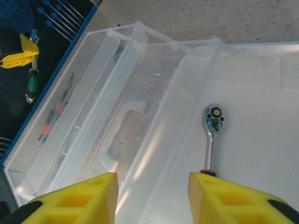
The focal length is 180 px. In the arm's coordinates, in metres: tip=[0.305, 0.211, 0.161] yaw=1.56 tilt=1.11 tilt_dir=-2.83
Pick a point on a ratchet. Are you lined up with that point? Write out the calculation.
Ratchet: at (212, 133)
Going straight down, the gripper lands at: (224, 204)
Error right in the image ≈ 0.006 m, ignoring height (the point only appears left of the landing spot because of the viewpoint)
Error up in the image ≈ 0.078 m
Image right, in the arm's axes = (cos(yaw), sin(yaw)) = (cos(1.56), sin(1.56)) = (0.011, 1.000)
Image up, in the arm's axes = (-sin(yaw), cos(yaw)) = (-1.000, 0.011)
Move = error right × image right + error up × image up = 0.006 × (0.011, 1.000) + 0.078 × (-1.000, 0.011) = (-0.078, 0.007) m
New position = tip + move = (0.305, 0.211) + (-0.078, 0.007) = (0.227, 0.218) m
Length of the move = √((-0.078)² + 0.007²) = 0.078 m
Lined up (within 0.02 m)? 0.078 ≥ 0.02, so no
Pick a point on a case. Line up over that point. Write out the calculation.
Case: at (154, 93)
Going straight down, the gripper lands at: (224, 204)
Error right in the image ≈ -0.083 m
Error up in the image ≈ 0.185 m
Image right, in the arm's axes = (cos(yaw), sin(yaw)) = (cos(1.56), sin(1.56)) = (0.011, 1.000)
Image up, in the arm's axes = (-sin(yaw), cos(yaw)) = (-1.000, 0.011)
Move = error right × image right + error up × image up = -0.083 × (0.011, 1.000) + 0.185 × (-1.000, 0.011) = (-0.186, -0.081) m
New position = tip + move = (0.305, 0.211) + (-0.186, -0.081) = (0.119, 0.130) m
Length of the move = √((-0.186)² + (-0.081)²) = 0.203 m
Lined up already (within 0.02 m)? 0.203 ≥ 0.02, so no
